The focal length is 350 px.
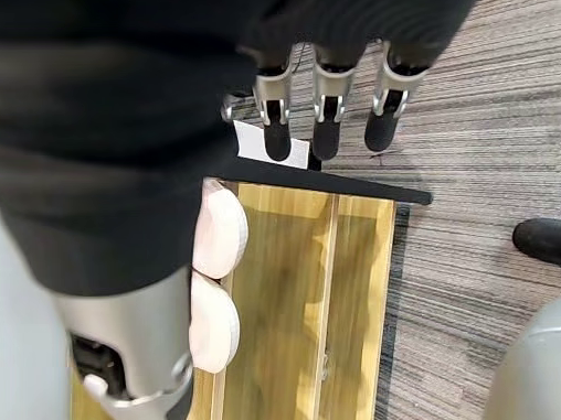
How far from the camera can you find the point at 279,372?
1.684 feet

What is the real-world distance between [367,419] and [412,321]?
198 millimetres

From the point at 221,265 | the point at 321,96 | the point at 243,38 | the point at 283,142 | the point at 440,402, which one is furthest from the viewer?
the point at 440,402

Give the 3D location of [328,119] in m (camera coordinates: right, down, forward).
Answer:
(0.022, -0.042, 0.163)

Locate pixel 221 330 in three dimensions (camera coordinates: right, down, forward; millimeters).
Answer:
(-53, 109, 304)

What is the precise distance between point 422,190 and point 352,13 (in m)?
0.66

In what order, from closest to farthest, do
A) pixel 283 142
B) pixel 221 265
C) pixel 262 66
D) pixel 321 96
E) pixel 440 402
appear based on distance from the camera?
pixel 262 66, pixel 321 96, pixel 283 142, pixel 221 265, pixel 440 402

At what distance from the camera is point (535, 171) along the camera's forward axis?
55.6 cm

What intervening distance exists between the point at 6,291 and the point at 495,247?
2.319 ft

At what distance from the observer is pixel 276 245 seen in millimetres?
521

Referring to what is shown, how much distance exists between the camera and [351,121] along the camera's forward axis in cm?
77.6

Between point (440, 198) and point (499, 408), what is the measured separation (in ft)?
1.77

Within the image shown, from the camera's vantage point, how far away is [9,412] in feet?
1.32

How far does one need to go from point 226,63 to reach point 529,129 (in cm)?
65.2

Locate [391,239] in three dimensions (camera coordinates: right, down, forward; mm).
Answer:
(197, 54, 622)

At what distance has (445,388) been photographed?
0.62 m

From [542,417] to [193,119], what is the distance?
16.8cm

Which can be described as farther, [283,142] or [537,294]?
[537,294]

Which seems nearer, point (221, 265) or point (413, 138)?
point (221, 265)

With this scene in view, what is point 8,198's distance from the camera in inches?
1.68

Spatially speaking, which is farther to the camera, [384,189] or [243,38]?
[384,189]

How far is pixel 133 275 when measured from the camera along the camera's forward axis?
0.05 metres

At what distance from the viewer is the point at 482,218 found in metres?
0.60
